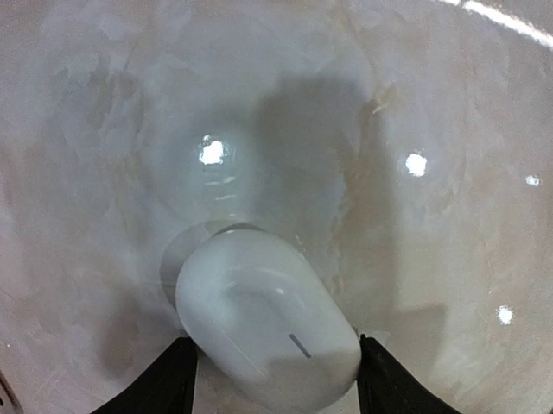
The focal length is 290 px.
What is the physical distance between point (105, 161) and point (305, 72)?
0.222ft

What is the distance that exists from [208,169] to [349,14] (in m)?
0.07

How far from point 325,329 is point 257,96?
0.07 meters

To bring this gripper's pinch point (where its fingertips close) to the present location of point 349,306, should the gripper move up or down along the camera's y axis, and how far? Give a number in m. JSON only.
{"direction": "up", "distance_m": 0.017}

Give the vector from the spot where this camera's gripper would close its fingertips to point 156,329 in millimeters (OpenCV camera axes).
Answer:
(-43, -7, 1)

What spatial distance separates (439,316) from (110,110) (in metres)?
0.14

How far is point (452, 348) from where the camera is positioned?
10.1 centimetres

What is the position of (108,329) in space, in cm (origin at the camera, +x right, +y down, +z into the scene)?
(-6.4, 4.9, 9.4)

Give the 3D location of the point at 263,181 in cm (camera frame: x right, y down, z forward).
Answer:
(-0.3, -0.6, 8.6)

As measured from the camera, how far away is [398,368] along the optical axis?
7.0cm

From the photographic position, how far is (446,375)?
0.340ft

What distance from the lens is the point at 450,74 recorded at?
81 millimetres

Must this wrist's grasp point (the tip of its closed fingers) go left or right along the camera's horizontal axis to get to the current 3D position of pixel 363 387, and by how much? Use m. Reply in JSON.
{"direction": "right", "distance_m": 0.031}

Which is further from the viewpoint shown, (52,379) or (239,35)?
(52,379)

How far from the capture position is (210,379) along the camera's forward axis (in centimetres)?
9.8

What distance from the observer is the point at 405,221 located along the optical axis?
90mm

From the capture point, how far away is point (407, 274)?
0.305ft

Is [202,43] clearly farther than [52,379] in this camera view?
No

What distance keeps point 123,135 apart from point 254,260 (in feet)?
0.18

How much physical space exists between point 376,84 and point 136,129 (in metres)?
0.07

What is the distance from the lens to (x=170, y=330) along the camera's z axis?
0.09 meters

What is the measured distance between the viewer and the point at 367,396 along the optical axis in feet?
0.27

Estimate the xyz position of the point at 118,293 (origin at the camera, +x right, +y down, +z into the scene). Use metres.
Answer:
(-0.055, 0.032, 0.091)

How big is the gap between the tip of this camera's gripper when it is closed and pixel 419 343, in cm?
5.8
